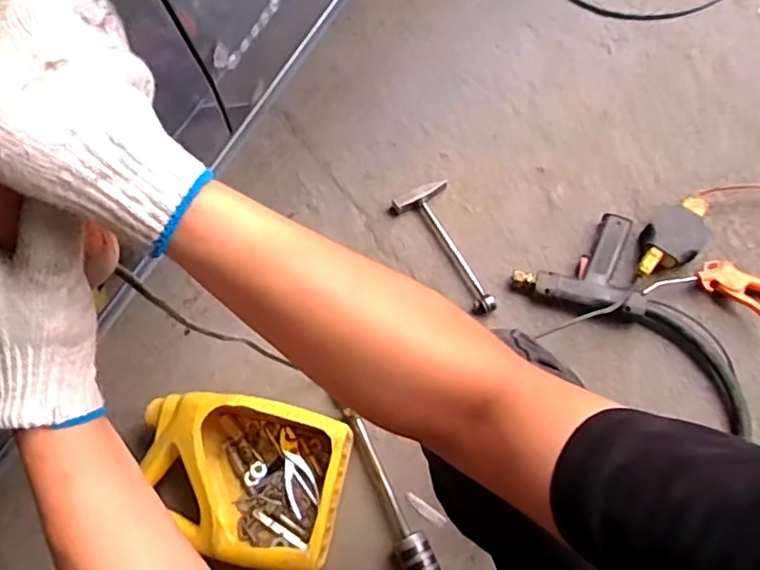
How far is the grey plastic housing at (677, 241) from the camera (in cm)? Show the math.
Edges: (704, 198), (637, 277)
Physical size ≈ 16.4 cm
Size in the image = √((704 − 637)² + (277 − 198)²) = 104 px
Focal length ≈ 610 px
Distance = focal length × physical size ÷ size in the image = 610 × 16.4 ÷ 104 = 96.2 cm
